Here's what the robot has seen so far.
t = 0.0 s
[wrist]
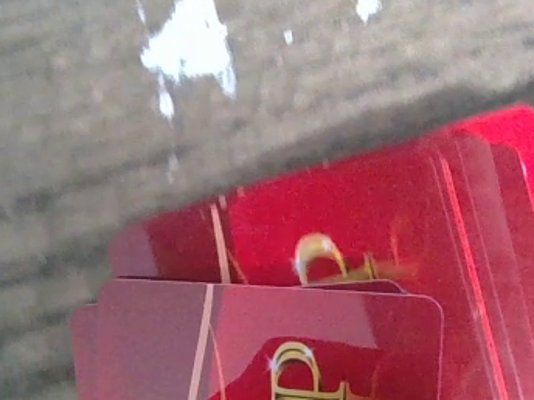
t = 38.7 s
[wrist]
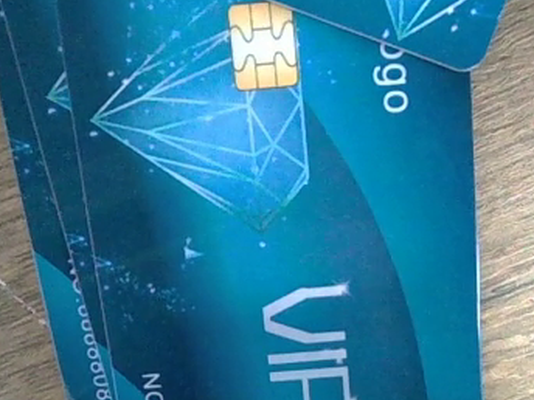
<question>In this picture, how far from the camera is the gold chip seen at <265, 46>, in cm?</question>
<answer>8.3</answer>
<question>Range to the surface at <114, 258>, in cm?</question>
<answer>8.8</answer>
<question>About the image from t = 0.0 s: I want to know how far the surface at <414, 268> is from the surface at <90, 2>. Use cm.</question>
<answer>6.8</answer>
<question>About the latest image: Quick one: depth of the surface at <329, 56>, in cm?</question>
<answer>8.2</answer>
